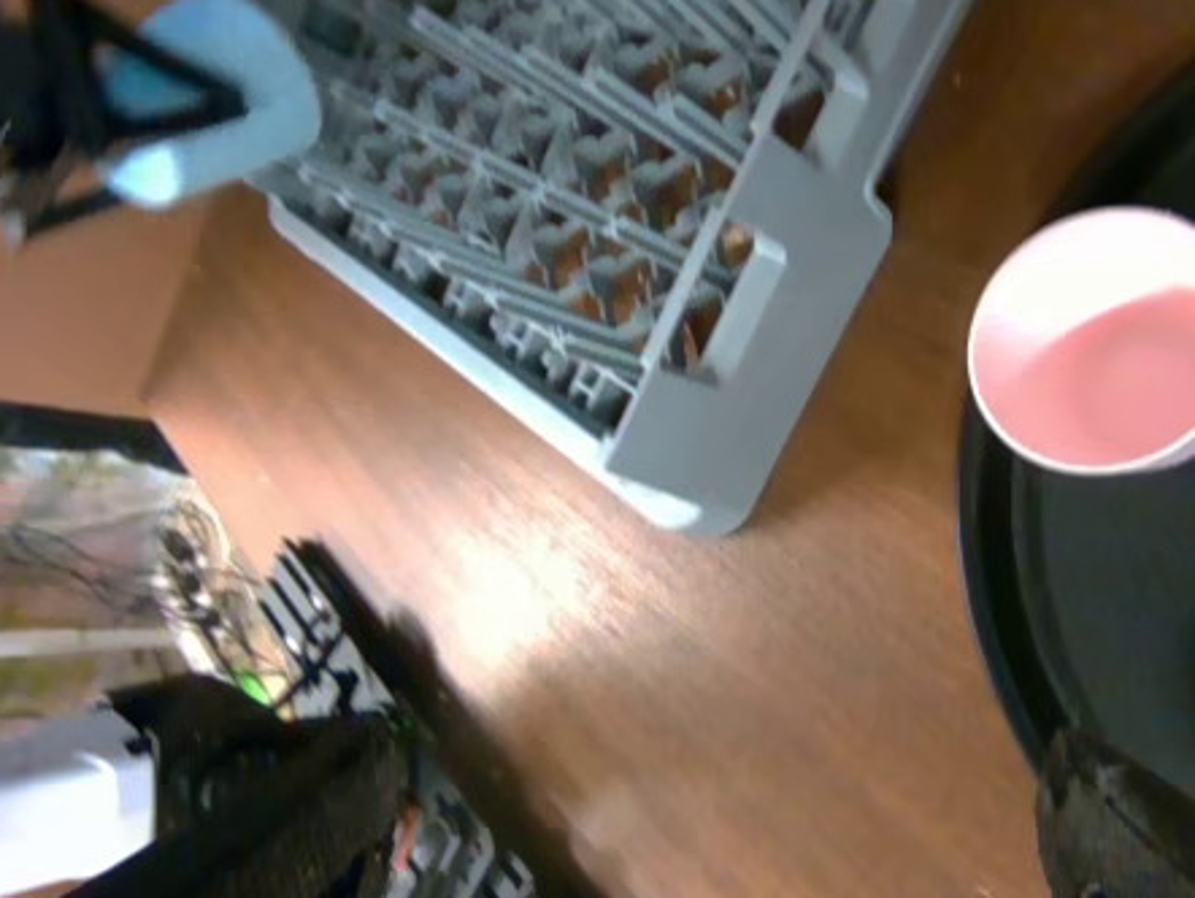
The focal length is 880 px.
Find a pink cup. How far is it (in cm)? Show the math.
Position in the image: (1112, 325)
Edge pixels: (1109, 209), (1109, 474)
Apparent size = 474 - 209 = 265 px
Physical size ≈ 7.7 cm
Depth = focal length * physical size / apparent size = 880 * 7.7 / 265 = 25.6 cm
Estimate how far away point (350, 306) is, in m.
0.65
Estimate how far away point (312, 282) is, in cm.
68.9
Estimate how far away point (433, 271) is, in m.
0.58
